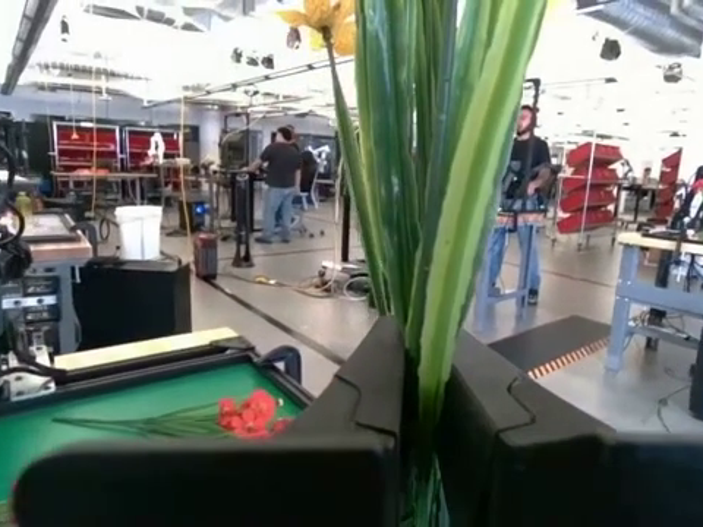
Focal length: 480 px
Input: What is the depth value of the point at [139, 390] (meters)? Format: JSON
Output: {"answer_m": 0.71}
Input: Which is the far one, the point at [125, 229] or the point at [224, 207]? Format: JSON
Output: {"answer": "point at [224, 207]"}
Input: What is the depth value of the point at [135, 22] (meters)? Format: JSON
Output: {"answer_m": 4.52}
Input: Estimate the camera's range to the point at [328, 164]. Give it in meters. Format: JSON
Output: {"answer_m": 5.18}
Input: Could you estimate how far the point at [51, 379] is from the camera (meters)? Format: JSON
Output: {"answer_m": 0.68}
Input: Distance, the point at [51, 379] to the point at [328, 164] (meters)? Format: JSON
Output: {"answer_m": 4.68}
